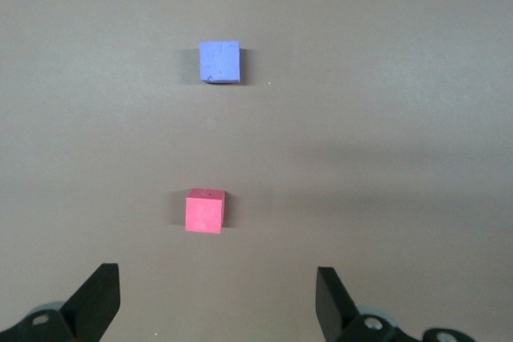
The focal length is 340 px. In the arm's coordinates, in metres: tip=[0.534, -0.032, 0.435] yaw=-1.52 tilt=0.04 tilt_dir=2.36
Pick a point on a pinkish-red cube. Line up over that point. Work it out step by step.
Pinkish-red cube: pixel (205, 202)
Where the gripper would land: (241, 165)
Gap right in the image ~ -0.059 m
Gap up in the image ~ -0.053 m
Image right, in the arm's axes = (cos(yaw), sin(yaw)) = (cos(-1.52), sin(-1.52)) = (0.051, -0.999)
Image up, in the arm's axes = (-sin(yaw), cos(yaw)) = (0.999, 0.051)
Move = gap right * image right + gap up * image up = -0.059 * (0.051, -0.999) + (-0.053) * (0.999, 0.051) = (-0.056, 0.056) m
Goal = tip + move = (0.534, -0.032) + (-0.056, 0.056) = (0.478, 0.024) m
Length of the move = sqrt((-0.056)**2 + 0.056**2) = 0.079 m
Lined up already (within 0.02 m)? 0.079 >= 0.02, so no
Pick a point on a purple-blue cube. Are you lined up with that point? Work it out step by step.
Purple-blue cube: pixel (220, 56)
Where the gripper would land: (241, 165)
Gap right in the image ~ -0.026 m
Gap up in the image ~ 0.180 m
Image right, in the arm's axes = (cos(yaw), sin(yaw)) = (cos(-1.52), sin(-1.52)) = (0.051, -0.999)
Image up, in the arm's axes = (-sin(yaw), cos(yaw)) = (0.999, 0.051)
Move = gap right * image right + gap up * image up = -0.026 * (0.051, -0.999) + 0.180 * (0.999, 0.051) = (0.178, 0.035) m
Goal = tip + move = (0.534, -0.032) + (0.178, 0.035) = (0.712, 0.003) m
Length of the move = sqrt(0.178**2 + 0.035**2) = 0.181 m
Lined up (within 0.02 m)? 0.181 >= 0.02, so no
